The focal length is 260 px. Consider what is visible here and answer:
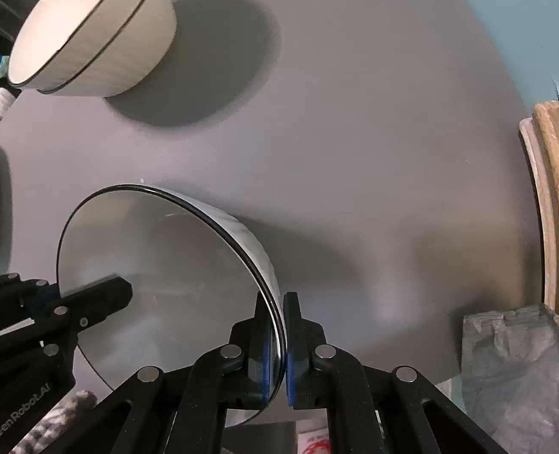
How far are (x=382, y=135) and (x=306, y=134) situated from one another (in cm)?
4.4

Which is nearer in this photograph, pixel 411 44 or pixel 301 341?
pixel 301 341

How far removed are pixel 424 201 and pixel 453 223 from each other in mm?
25

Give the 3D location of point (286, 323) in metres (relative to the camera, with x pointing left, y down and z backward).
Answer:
(-0.003, 0.037, -0.096)

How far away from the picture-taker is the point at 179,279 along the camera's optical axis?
150 millimetres

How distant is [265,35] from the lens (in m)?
0.136

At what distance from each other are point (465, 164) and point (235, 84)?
14.9cm

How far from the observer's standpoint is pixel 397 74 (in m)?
0.130

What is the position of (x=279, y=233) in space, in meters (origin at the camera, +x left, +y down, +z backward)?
(0.000, 0.004, -0.147)

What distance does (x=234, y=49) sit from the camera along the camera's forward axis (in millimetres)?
139

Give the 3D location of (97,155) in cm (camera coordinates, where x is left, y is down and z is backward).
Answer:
(13.4, -5.4, -15.7)

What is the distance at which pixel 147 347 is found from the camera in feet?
0.445

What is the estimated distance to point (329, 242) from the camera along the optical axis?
0.474 feet

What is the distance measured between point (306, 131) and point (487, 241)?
0.444 feet

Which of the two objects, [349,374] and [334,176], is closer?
[349,374]

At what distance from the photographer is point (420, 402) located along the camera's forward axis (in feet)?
0.172

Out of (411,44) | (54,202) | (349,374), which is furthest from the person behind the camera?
(54,202)

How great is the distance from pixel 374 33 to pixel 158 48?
139 millimetres

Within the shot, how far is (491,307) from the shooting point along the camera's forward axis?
0.445 ft

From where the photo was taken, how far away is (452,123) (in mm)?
129

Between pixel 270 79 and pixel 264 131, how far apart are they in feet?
0.112

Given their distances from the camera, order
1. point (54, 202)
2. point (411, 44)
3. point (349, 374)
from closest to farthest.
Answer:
point (349, 374) → point (411, 44) → point (54, 202)
